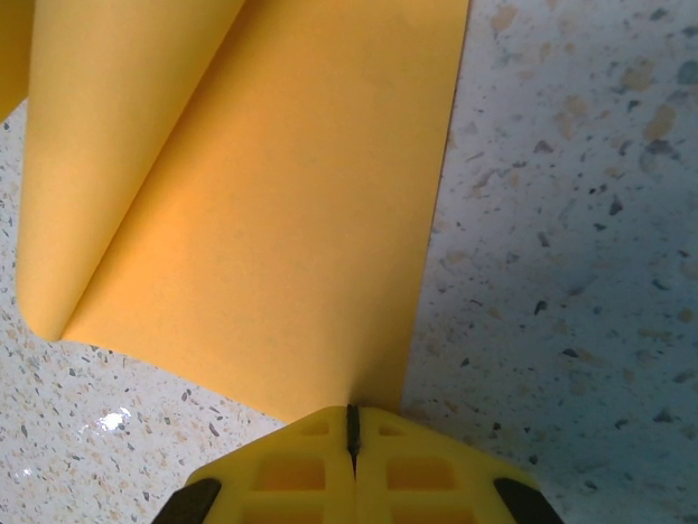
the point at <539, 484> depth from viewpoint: 3.1 inches
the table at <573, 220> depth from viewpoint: 2.6 inches
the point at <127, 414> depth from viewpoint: 5.1 inches
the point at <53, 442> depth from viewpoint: 6.0 inches
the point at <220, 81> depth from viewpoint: 3.4 inches
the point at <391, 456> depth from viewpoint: 2.8 inches
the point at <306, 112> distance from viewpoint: 3.2 inches
